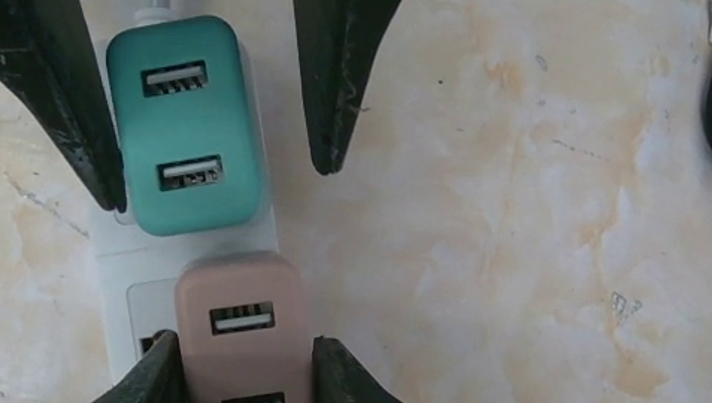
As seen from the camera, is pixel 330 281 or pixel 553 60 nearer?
pixel 330 281

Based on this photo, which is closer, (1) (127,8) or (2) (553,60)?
(1) (127,8)

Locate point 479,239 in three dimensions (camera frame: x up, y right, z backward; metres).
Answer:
(-0.013, 0.040, -0.219)

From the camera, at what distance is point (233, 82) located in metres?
0.121

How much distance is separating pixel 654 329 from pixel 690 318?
0.047 feet

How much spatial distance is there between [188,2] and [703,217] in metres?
0.190

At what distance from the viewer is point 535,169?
0.226 m

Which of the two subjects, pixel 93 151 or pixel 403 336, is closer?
pixel 93 151

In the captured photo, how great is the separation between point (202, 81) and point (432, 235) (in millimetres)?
113

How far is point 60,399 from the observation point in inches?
7.08

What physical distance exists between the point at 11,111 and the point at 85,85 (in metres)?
0.088

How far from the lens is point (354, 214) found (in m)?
0.208

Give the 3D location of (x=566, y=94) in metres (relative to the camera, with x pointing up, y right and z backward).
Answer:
(0.035, 0.069, -0.231)

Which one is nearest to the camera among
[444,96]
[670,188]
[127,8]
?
[127,8]

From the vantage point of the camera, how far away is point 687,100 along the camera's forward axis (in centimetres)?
24.3

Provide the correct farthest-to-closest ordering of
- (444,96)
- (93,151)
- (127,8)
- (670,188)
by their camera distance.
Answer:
(670,188) > (444,96) > (127,8) > (93,151)

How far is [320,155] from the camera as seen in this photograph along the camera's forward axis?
0.141 meters

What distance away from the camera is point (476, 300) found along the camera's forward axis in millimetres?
218

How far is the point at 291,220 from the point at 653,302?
0.427 feet

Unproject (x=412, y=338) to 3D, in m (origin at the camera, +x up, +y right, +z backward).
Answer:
(-0.045, 0.018, -0.211)

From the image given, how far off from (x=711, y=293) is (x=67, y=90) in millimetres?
226

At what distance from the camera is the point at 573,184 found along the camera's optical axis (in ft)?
0.753

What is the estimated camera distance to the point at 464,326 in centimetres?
21.6
